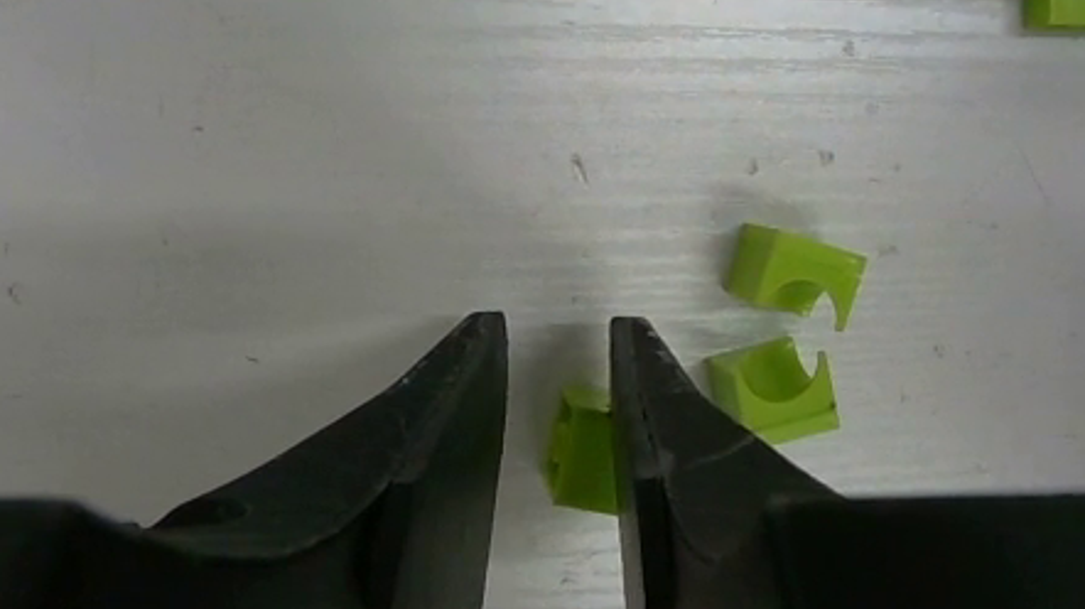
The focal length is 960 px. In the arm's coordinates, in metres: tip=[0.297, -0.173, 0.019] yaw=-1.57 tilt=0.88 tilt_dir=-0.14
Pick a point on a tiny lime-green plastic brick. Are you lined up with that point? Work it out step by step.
Tiny lime-green plastic brick: at (784, 268)
Going straight down, the gripper lands at: (560, 328)
Offset right in the picture ≈ 0.033 m
Offset up in the picture ≈ 0.010 m
Picture right, in the arm's axes = (cos(yaw), sin(yaw)) = (cos(-1.57), sin(-1.57)) = (0.001, -1.000)
Picture up, in the arm's axes = (-sin(yaw), cos(yaw)) = (1.000, 0.001)
Move = offset right · picture right + offset up · picture up = 0.033 · (0.001, -1.000) + 0.010 · (1.000, 0.001) = (0.010, -0.033) m
Target = tip + move = (0.297, -0.173) + (0.010, -0.033) = (0.307, -0.206) m
Distance to move = √(0.010² + (-0.033)²) = 0.034 m
Lined up (within 0.02 m)? 0.034 ≥ 0.02, so no
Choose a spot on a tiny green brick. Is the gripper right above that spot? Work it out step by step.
Tiny green brick: at (583, 482)
Going straight down, the gripper lands at: (560, 328)
Offset right in the picture ≈ 0.002 m
Offset up in the picture ≈ -0.024 m
Picture right, in the arm's axes = (cos(yaw), sin(yaw)) = (cos(-1.57), sin(-1.57)) = (0.001, -1.000)
Picture up, in the arm's axes = (-sin(yaw), cos(yaw)) = (1.000, 0.001)
Move = offset right · picture right + offset up · picture up = 0.002 · (0.001, -1.000) + (-0.024) · (1.000, 0.001) = (-0.024, -0.002) m
Target = tip + move = (0.297, -0.173) + (-0.024, -0.002) = (0.273, -0.175) m
Distance to move = √((-0.024)² + (-0.002)²) = 0.024 m
Lined up (within 0.02 m)? 0.024 ≥ 0.02, so no
